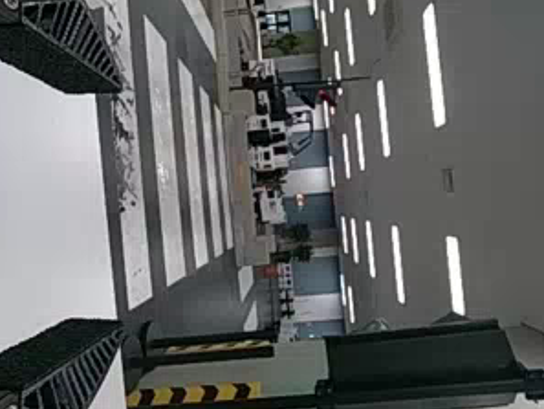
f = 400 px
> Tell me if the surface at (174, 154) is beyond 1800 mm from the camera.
yes
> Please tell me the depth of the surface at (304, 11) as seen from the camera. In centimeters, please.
1148.5 cm
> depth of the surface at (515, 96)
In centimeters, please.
279.7 cm
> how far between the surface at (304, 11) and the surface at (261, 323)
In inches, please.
344.1 in
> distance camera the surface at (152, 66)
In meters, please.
3.358 m
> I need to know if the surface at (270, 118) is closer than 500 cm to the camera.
no
